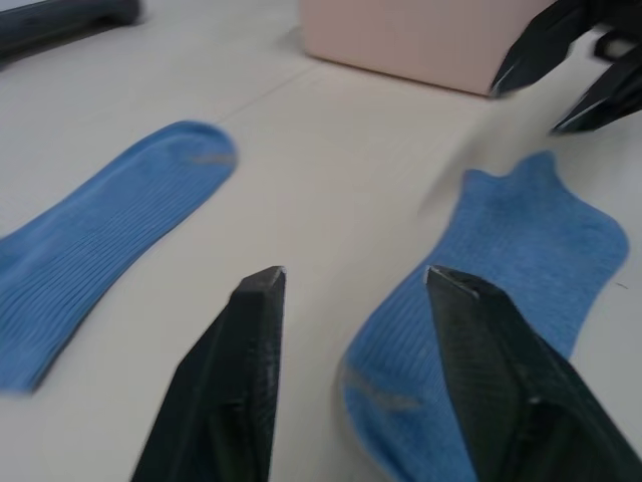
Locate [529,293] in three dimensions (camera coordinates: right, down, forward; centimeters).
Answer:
(10.2, 2.7, 19.3)

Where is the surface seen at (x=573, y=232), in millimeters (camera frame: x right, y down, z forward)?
(142, -3, 222)

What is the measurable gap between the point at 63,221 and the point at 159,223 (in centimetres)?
6.0

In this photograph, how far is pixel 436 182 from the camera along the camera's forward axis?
0.875 feet

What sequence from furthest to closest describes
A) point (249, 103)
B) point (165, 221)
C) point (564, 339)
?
point (249, 103)
point (165, 221)
point (564, 339)

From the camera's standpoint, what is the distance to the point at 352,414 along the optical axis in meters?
0.152

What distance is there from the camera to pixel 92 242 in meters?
0.235

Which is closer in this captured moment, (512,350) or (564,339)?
(512,350)

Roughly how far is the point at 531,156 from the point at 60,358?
30.2 cm

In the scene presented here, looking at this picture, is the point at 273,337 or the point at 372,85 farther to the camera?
the point at 372,85

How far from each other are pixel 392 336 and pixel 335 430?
0.046 m

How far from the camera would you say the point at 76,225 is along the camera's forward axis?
0.244 metres

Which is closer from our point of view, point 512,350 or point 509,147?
point 512,350

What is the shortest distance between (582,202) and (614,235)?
0.028 meters

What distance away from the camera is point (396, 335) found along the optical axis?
176 millimetres

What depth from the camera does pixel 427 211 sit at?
0.811ft

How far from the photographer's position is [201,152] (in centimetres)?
29.3

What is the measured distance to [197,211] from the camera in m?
0.255

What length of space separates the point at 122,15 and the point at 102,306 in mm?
469

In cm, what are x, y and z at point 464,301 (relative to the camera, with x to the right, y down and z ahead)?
(2.8, 1.2, 7.7)

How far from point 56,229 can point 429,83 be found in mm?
330

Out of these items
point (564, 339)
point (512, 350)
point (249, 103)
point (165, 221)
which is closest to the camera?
point (512, 350)

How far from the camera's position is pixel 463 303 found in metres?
0.078
